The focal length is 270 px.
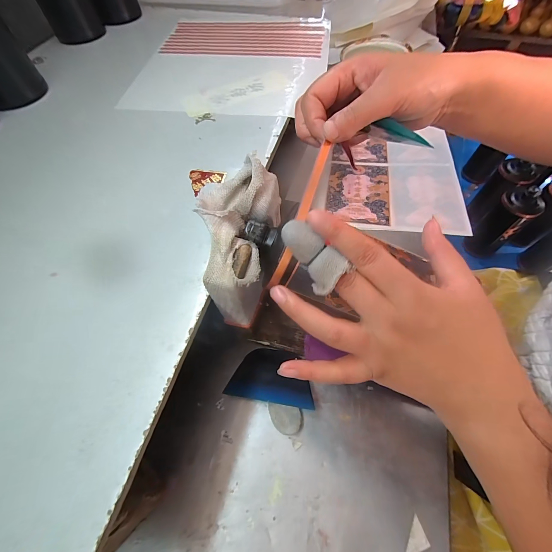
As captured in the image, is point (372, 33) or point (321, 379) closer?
point (321, 379)

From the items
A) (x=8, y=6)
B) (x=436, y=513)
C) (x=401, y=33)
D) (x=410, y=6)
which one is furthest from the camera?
(x=401, y=33)

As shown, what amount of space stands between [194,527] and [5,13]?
844mm

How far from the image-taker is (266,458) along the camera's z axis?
10.31 inches

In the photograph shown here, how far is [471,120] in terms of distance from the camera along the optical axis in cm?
25.1

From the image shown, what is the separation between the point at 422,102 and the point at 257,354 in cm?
27.4

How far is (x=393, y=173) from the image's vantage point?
17.51 inches

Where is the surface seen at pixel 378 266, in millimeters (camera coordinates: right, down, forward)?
(66, -6, 177)

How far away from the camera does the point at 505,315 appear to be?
0.339 m

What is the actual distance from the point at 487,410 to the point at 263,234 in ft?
0.640

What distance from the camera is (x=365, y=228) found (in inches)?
15.49

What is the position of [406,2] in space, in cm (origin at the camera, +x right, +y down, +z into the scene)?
(27.2, -56.9, 56.9)

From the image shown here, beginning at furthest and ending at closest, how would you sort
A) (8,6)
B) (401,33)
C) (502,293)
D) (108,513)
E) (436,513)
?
(401,33), (8,6), (502,293), (436,513), (108,513)

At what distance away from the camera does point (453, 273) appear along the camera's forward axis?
0.196 meters

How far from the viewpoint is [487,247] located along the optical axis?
0.728m

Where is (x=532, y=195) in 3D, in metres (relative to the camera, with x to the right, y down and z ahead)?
(0.531, -0.167, 0.567)

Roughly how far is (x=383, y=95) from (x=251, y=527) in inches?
14.63

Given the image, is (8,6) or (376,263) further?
(8,6)

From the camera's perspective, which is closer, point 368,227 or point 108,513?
point 108,513

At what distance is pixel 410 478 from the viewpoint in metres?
0.249

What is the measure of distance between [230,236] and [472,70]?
23.2 centimetres

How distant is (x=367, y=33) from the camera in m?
0.580

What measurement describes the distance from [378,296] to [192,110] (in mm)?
326
